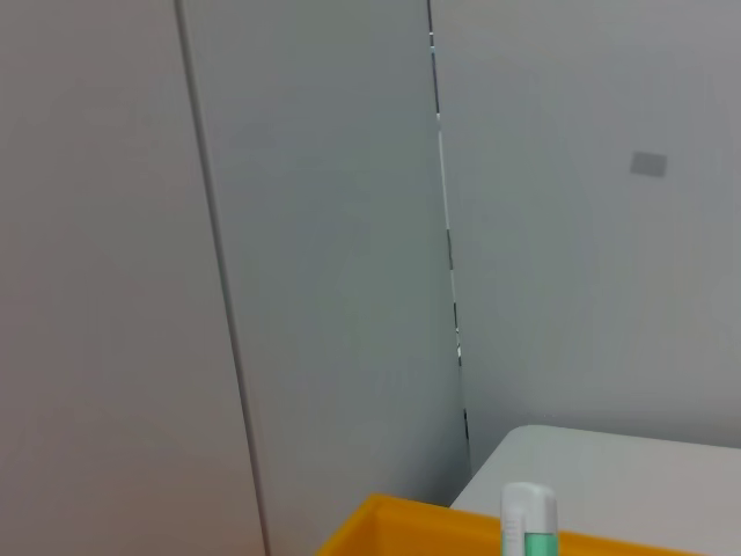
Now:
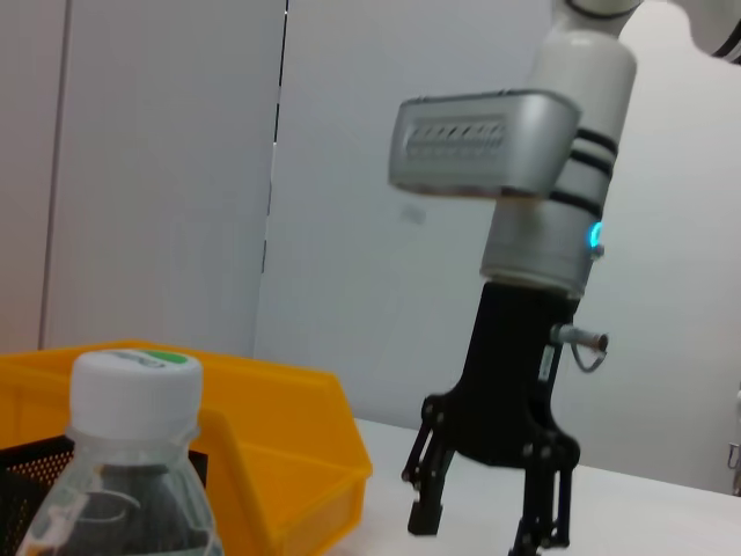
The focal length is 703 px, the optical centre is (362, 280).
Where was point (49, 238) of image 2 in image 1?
[240, 389]
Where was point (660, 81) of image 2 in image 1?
out of view
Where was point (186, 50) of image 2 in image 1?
[330, 39]
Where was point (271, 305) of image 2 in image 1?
[470, 306]
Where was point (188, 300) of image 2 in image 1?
[391, 353]
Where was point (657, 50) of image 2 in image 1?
out of view
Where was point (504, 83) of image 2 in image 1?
out of view
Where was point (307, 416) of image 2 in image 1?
out of view
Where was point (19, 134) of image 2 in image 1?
[173, 282]
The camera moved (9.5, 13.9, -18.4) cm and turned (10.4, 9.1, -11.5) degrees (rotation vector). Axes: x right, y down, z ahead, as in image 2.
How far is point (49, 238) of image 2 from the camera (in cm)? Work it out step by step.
Same point in image 1: (240, 389)
Lens distortion: small
Without the rotation = (240, 389) rotated by (-10.4, -9.1, 11.5) degrees = (78, 491)
Shift in y = 491 - 238 = 253 px
Pixels from centre = 491 - 280 = 211 px
Depth = (focal length * move down - pixels from centre * move ahead) / shift = (703 * 13.9 - 211 * (-18.4)) / 253 = (9771.7 - (-3882.4)) / 253 = 13654.1 / 253 = 54.0 cm
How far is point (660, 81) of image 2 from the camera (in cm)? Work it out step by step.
Same point in image 1: out of view, so can't triangulate
Depth by eye: about 242.2 cm
